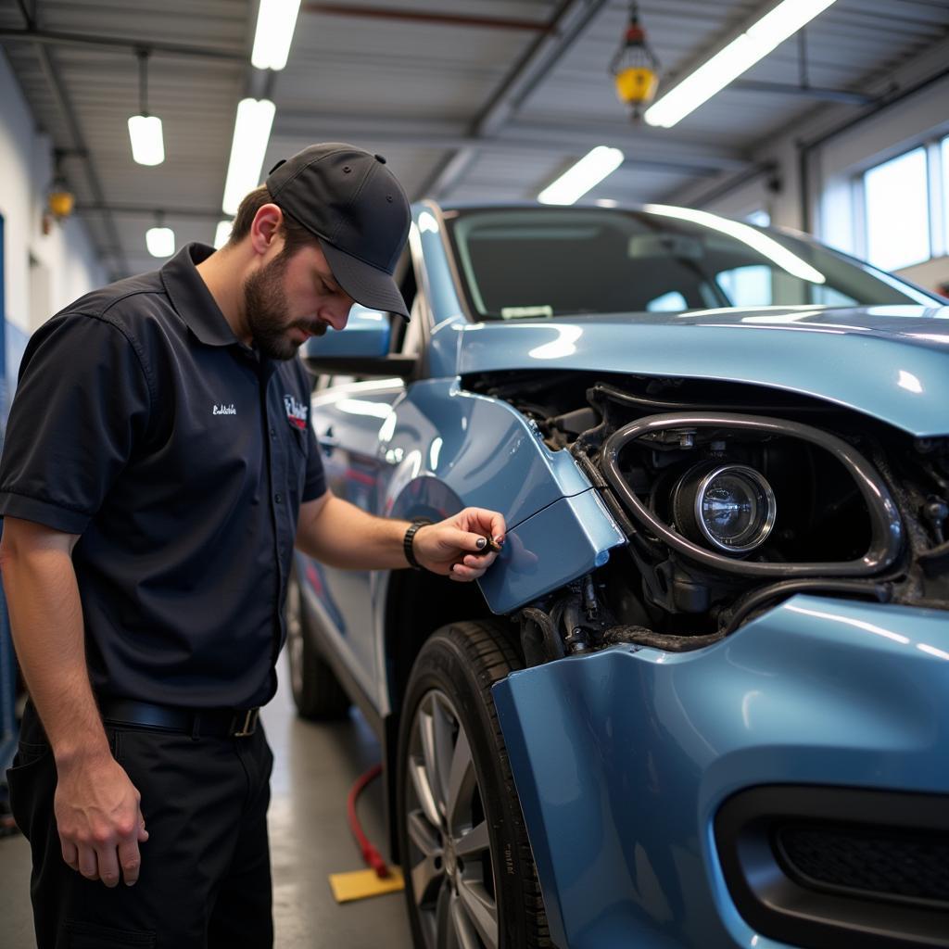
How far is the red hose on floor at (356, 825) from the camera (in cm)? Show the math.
Edge pixels: (371, 768), (379, 879)
Real size ≈ 30.8 cm
Size in the image = sqrt((379 - 371)^2 + (879 - 768)^2) = 111 px
Focal length ≈ 910 px
Depth = focal length * real size / size in the image = 910 * 30.8 / 111 = 252.5 cm
